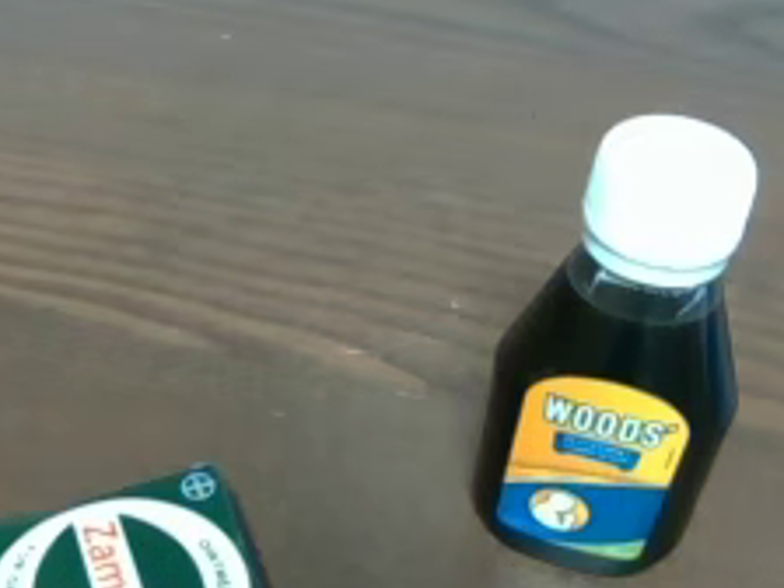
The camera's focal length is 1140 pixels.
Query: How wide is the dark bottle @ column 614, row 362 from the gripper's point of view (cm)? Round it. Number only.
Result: 5
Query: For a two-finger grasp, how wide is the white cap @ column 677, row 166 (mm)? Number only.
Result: 29
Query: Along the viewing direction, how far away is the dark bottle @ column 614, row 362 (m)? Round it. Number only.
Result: 0.24
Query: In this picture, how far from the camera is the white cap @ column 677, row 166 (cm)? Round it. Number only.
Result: 21
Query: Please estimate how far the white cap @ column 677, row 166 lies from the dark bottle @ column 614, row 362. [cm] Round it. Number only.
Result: 4
